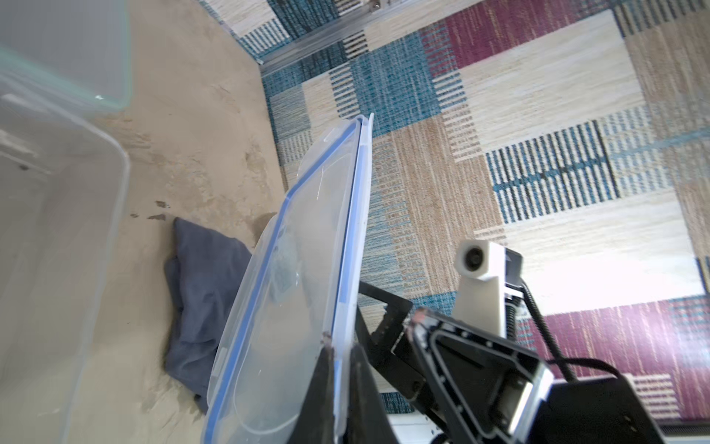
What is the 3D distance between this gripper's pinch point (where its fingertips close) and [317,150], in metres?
0.144

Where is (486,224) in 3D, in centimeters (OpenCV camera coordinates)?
(33.3, 2.0, 57.9)

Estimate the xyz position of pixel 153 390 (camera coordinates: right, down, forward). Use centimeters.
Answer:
(-20.3, 17.4, 26.3)

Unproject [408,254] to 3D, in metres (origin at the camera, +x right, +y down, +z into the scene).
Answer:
(0.162, 0.091, 0.625)

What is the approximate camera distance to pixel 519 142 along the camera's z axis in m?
0.564

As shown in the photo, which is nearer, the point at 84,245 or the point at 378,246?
the point at 84,245

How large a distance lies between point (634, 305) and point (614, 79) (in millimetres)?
439

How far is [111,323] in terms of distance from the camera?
0.792 ft

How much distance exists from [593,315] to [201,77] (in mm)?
895

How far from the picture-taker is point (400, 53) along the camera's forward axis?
2.100 ft

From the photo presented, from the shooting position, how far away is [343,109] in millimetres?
678

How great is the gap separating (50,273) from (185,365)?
15.6 centimetres

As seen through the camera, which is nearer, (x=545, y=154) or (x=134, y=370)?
(x=134, y=370)

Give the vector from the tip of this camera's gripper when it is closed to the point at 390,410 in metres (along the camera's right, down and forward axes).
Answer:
(0.097, 0.333, 0.425)

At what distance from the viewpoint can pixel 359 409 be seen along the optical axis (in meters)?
0.065

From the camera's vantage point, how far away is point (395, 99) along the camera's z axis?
0.642 meters

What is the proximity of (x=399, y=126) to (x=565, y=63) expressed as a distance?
37.0 centimetres

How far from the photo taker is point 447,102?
1.994 feet

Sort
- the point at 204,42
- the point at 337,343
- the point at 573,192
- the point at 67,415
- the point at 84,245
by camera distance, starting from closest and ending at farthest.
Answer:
the point at 337,343, the point at 67,415, the point at 84,245, the point at 204,42, the point at 573,192

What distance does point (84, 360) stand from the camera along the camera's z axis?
0.217 metres

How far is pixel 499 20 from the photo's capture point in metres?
0.580

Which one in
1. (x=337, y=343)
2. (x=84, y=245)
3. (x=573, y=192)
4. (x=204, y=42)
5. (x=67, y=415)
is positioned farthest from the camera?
(x=573, y=192)

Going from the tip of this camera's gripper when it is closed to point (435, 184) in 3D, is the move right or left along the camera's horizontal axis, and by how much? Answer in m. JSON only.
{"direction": "right", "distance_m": 0.224}

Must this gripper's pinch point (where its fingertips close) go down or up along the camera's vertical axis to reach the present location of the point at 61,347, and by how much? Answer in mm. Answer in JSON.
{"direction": "down", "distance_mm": 53}

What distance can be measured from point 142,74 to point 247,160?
0.228m

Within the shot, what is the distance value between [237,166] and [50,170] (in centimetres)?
28.7

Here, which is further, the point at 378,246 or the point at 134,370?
the point at 378,246
